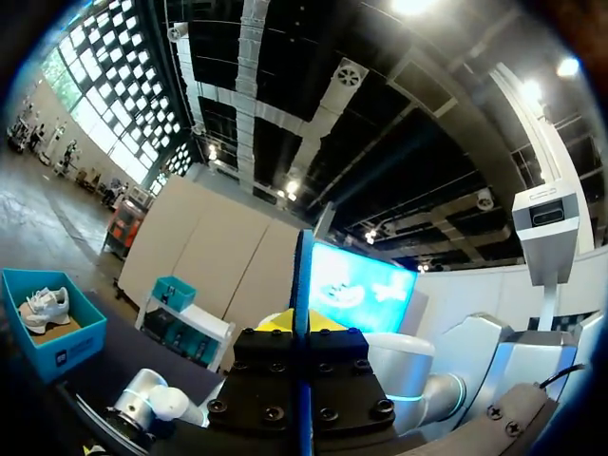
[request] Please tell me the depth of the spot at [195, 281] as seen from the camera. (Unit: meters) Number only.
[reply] 1.88
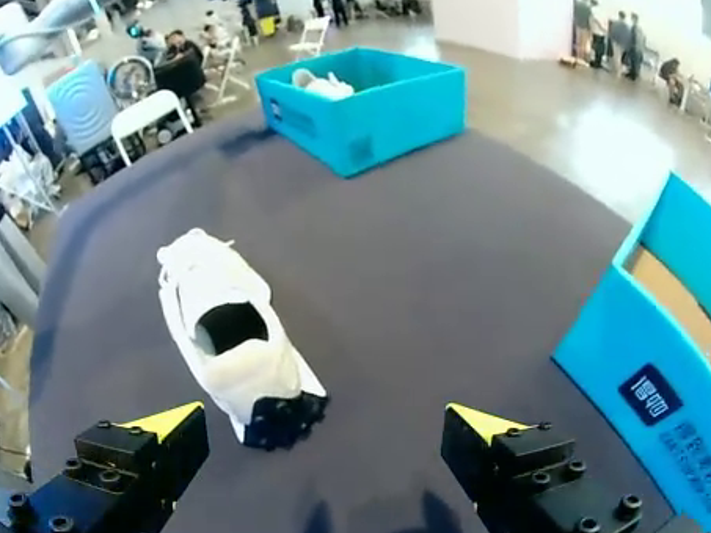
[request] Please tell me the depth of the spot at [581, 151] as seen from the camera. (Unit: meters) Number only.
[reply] 2.15
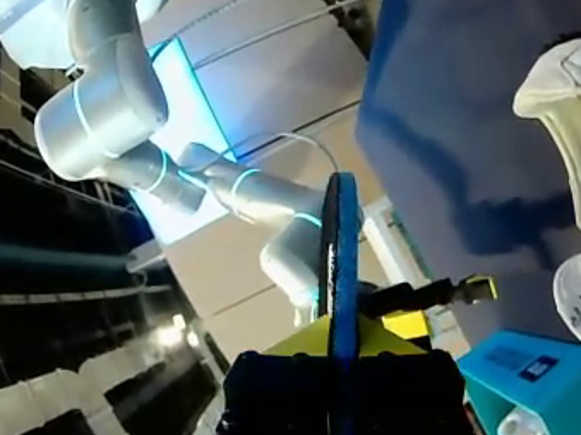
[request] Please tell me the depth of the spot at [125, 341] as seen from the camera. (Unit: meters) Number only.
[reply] 5.44
